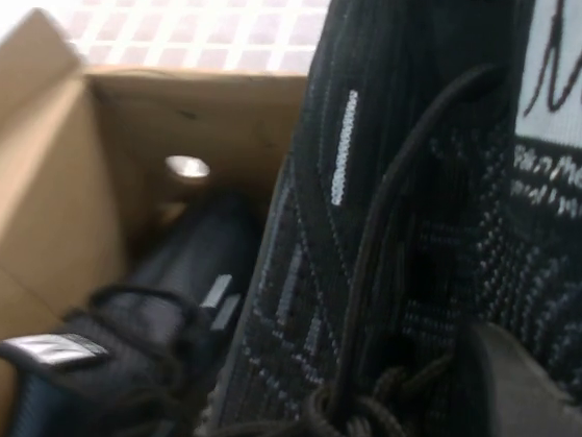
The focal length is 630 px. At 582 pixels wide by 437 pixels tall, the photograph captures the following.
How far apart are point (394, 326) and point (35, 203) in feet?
0.899

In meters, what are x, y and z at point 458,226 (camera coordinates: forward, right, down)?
(0.133, 0.035, 0.002)

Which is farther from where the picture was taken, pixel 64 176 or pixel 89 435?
pixel 64 176

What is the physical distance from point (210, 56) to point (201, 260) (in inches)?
10.60

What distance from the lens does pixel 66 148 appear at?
0.374 meters

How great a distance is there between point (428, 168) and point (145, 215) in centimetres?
34.8

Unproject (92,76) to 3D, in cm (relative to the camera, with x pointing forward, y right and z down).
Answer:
(38.3, -12.0, -8.5)

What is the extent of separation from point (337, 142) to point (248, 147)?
0.830 ft

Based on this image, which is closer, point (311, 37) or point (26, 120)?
point (26, 120)

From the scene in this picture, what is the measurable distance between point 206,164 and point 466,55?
0.292 meters

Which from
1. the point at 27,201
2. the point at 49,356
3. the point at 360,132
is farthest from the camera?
the point at 27,201

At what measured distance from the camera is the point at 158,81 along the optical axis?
0.368 metres

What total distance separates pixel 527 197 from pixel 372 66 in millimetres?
53

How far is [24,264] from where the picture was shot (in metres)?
0.341

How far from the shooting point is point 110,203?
1.372 ft

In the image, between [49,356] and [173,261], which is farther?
[173,261]

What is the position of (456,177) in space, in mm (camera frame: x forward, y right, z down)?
(134, 35, -8)

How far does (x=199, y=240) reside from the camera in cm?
38.9

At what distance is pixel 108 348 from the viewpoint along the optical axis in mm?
324

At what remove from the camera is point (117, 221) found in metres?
0.425

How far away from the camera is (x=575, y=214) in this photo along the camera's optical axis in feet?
0.317

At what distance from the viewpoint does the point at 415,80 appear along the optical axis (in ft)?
0.474

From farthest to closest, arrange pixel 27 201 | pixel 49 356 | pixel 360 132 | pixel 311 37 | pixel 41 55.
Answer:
pixel 311 37 → pixel 41 55 → pixel 27 201 → pixel 49 356 → pixel 360 132
